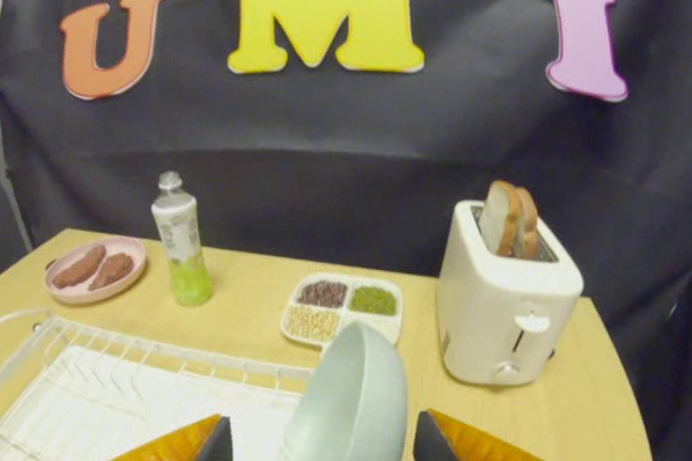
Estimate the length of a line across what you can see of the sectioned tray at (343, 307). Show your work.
Physical size ≈ 17.1 cm
Edge pixels: (286, 304), (402, 321)
Apparent size = √((402 - 286)² + (321 - 304)²) = 117 px
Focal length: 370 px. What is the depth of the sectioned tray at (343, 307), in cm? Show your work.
Depth = focal length × physical size / apparent size = 370 × 17.1 / 117 = 54.1 cm
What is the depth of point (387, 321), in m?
0.516
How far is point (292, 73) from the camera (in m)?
0.579
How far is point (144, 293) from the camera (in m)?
0.593
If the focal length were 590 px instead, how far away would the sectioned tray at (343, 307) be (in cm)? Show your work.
Depth = focal length × physical size / apparent size = 590 × 17.1 / 117 = 86.2 cm
